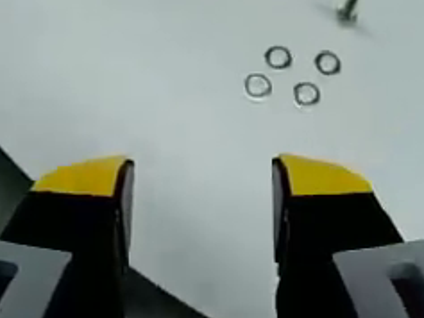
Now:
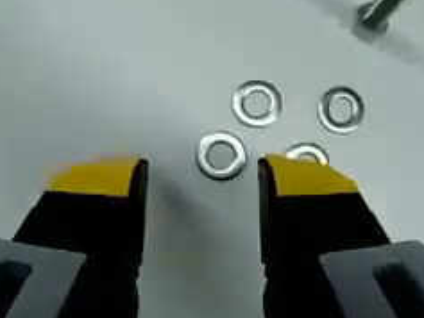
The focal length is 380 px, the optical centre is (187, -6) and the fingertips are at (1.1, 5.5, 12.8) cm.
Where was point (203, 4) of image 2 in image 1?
[242, 4]
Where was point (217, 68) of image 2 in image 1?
[249, 41]
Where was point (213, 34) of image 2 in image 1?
[248, 22]
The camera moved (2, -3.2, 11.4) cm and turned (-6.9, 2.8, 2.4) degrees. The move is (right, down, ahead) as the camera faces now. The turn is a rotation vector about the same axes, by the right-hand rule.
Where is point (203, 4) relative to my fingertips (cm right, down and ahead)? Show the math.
In image 1: (242, 4)
Lens distortion: small
With the camera's turn undone = (242, 4) rotated by (6.9, -2.8, -2.4) degrees = (223, -44)
Disparity in y = -44 - 4 = -48 px
Pixels from centre = -44 - (-6) = -38 px
Depth = (focal length * move down - pixels from centre * move ahead) / disparity = (380 * (-3.2) - (-38) * 11.4) / (-48) = (-1216 - (-433.2)) / (-48) = -782.8 / (-48) = 16.3 cm
Right of the camera = (x - centre x) * depth / focal length = (203 - 187) * 16.3 / 380 = 0.7 cm
Down from the camera = (y - centre y) * depth / focal length = (4 - (-6)) * 16.3 / 380 = 0.4 cm
From the fingertips = (right, down, depth) - fingertips = (0.7, 0.4, 16.3) - (1.1, 5.5, 12.8) = (-0.4, -5.1, 3.5) cm
Between the fingers? no
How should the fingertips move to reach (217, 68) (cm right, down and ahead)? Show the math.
In image 1: (249, 41)
Lens distortion: small
With the camera's turn undone = (249, 41) rotated by (6.9, -2.8, -2.4) degrees = (231, -7)
Disparity in y = -7 - 68 = -75 px
Pixels from centre = -7 - (-6) = -1 px
Depth = (focal length * move down - pixels from centre * move ahead) / disparity = (380 * (-3.2) - (-1) * 11.4) / (-75) = (-1216 - (-11.4)) / (-75) = -1204.6 / (-75) = 16.1 cm
Right of the camera = (x - centre x) * depth / focal length = (217 - 187) * 16.1 / 380 = 1.3 cm
Down from the camera = (y - centre y) * depth / focal length = (68 - (-6)) * 16.1 / 380 = 3.1 cm
From the fingertips = (right, down, depth) - fingertips = (1.3, 3.1, 16.1) - (1.1, 5.5, 12.8) = (0.2, -2.4, 3.3) cm
Between the fingers? no
